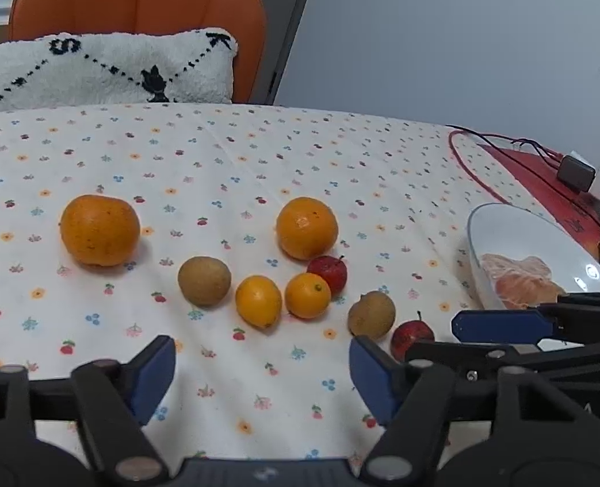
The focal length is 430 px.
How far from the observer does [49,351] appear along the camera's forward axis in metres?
0.17

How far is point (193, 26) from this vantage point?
72.9 centimetres

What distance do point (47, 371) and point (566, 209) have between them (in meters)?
0.66

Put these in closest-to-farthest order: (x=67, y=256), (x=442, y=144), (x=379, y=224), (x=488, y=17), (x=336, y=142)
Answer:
(x=67, y=256)
(x=379, y=224)
(x=336, y=142)
(x=442, y=144)
(x=488, y=17)

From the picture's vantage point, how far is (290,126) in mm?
429

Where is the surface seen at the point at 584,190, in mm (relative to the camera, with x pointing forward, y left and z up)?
(619, -497, 90)

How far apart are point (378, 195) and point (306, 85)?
1571 millimetres

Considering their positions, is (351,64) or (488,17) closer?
(488,17)

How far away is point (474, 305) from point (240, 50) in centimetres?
66.0

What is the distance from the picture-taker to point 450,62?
1.16 m

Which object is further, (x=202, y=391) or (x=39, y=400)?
(x=202, y=391)

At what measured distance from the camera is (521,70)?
960mm

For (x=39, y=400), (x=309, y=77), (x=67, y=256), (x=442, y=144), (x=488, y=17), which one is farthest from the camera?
(x=309, y=77)

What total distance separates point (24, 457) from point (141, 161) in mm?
281

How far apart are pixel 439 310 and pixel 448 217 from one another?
0.463 ft

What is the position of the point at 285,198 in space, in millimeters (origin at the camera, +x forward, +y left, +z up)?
(324, 11, 34)

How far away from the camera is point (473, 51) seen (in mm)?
1078

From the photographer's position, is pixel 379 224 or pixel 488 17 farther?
pixel 488 17

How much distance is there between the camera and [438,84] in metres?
1.21

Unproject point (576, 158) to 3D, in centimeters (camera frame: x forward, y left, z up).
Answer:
(65.4, -51.1, 15.4)

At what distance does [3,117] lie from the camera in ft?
0.96

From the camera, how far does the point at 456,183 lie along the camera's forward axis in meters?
0.46

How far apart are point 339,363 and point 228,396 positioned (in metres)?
0.07
